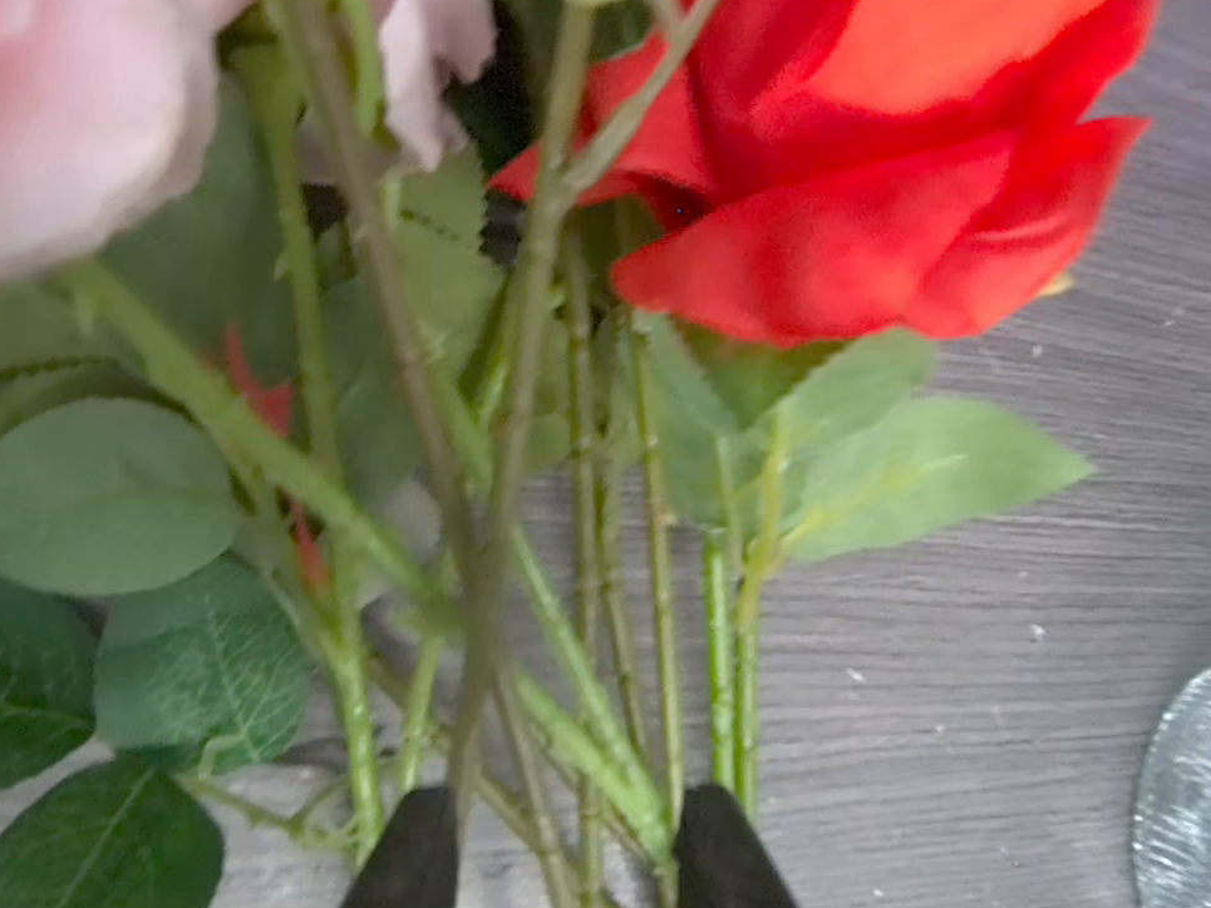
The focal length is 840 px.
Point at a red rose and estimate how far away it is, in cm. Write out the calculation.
Location: (867, 161)
Edges: (720, 5), (1096, 218)
Apparent size = sqrt((1096 - 720)^2 + (218 - 5)^2) = 432 px
Physical size: about 4.9 cm
Depth = focal length * physical size / apparent size = 840 * 4.9 / 432 = 9.5 cm
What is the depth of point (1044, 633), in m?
0.229
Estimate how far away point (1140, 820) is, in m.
0.239
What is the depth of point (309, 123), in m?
0.130
